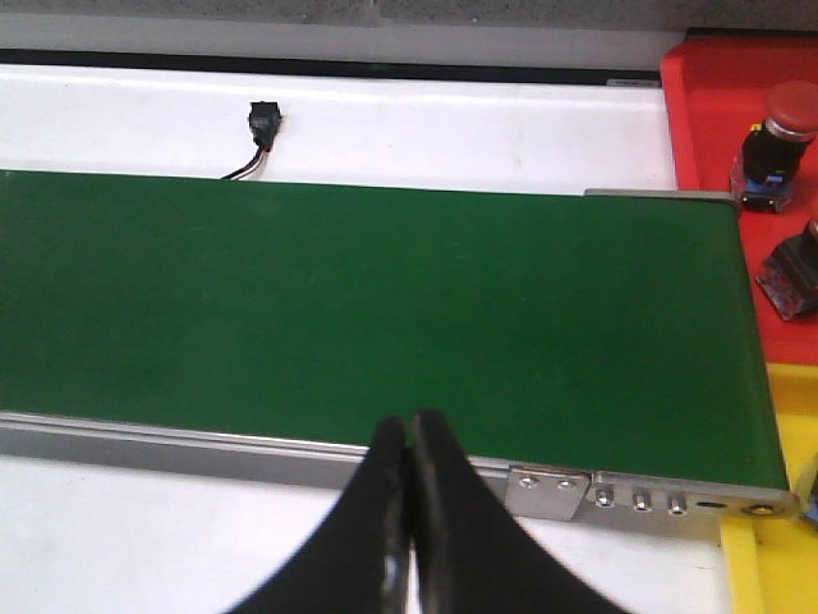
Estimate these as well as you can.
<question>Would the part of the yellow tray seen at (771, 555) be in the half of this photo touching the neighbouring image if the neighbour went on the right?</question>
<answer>yes</answer>
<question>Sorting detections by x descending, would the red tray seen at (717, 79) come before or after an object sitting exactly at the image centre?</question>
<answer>before</answer>
